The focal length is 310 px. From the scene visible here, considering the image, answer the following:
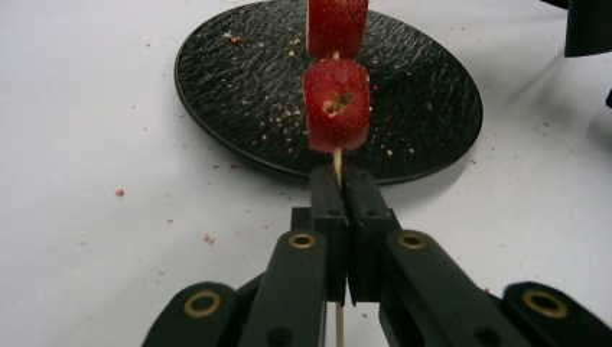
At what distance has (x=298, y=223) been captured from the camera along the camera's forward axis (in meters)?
0.087

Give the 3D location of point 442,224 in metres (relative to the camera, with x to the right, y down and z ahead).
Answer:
(0.075, 0.028, 0.172)

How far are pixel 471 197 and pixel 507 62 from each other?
19.2cm

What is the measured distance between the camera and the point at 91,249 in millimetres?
141

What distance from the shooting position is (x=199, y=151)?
0.185m

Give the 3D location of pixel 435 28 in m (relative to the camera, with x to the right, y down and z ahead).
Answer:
(0.137, -0.155, 0.332)

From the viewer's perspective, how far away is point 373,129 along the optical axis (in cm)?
20.0

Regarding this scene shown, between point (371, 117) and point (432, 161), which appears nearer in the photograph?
point (432, 161)

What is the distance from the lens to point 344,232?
7.9 cm

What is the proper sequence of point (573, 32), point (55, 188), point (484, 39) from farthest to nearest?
point (484, 39) > point (573, 32) > point (55, 188)

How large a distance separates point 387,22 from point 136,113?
0.720 feet

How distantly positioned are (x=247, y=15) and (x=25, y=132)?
0.174 metres

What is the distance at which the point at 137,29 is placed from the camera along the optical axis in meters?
0.260

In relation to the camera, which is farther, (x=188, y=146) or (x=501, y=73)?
(x=501, y=73)

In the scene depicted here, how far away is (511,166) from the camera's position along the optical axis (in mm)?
209

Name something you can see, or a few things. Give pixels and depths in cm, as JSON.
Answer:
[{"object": "plate", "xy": [238, 80], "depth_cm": 21.2}]

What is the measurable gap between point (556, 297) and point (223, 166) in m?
0.157

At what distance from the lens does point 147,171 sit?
0.172 meters
